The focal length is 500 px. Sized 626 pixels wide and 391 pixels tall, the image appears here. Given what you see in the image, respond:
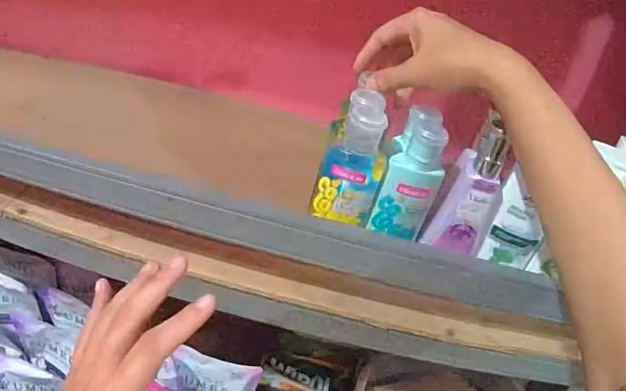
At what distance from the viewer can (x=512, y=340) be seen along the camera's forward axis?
1.292 ft

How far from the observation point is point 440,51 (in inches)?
13.36

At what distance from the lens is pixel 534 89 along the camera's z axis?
29.9cm

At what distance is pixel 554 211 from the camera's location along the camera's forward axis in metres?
0.29

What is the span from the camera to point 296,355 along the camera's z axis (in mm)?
787

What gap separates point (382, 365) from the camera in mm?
652
